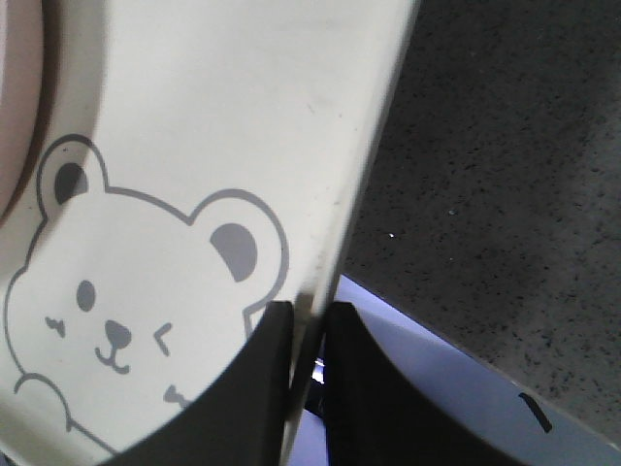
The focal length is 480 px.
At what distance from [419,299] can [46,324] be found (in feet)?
0.554

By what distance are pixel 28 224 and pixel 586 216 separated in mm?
234

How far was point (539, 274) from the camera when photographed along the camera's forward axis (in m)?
0.230

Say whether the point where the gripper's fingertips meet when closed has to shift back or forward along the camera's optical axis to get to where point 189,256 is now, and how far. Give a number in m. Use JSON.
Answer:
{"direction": "forward", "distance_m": 0.020}

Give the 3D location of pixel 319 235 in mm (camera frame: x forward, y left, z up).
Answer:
(124, -3, -5)

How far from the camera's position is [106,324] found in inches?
6.02

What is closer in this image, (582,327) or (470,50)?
(582,327)

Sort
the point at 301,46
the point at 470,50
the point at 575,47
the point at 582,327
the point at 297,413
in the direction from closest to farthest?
the point at 297,413
the point at 301,46
the point at 582,327
the point at 575,47
the point at 470,50

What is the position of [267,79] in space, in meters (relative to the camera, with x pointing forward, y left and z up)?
(0.130, 0.011, 0.037)

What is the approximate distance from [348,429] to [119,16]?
13.8 centimetres

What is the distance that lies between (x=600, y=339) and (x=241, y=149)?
7.29 inches

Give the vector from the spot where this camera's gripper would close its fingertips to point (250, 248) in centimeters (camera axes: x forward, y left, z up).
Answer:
(1.1, 1.6, 2.1)

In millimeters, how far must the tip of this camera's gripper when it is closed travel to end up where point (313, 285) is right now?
13

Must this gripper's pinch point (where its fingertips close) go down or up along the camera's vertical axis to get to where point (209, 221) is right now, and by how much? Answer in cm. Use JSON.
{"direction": "up", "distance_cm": 2.9}

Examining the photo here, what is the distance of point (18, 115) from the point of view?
15.2cm

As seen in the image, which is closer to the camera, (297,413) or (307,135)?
(297,413)

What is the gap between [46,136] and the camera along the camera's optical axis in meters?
0.162

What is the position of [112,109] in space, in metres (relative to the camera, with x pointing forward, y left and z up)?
(0.151, 0.062, 0.034)

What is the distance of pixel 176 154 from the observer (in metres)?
0.142

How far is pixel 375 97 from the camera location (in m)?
0.120

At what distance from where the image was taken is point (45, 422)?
16.3 centimetres

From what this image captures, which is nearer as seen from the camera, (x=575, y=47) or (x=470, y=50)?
(x=575, y=47)

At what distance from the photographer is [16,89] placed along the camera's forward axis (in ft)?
0.488

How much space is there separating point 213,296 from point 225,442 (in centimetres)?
7.6

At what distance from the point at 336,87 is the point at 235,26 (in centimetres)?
3.5

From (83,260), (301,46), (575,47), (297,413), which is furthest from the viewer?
(575,47)

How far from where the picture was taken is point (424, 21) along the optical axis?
0.280 m
